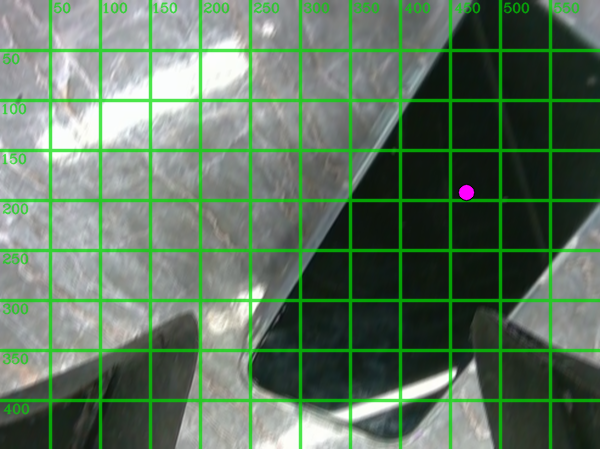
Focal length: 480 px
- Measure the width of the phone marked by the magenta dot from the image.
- approximately 7.3 centimetres
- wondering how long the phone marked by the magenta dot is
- approximately 14.6 centimetres
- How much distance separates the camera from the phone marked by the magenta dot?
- approximately 14.6 centimetres
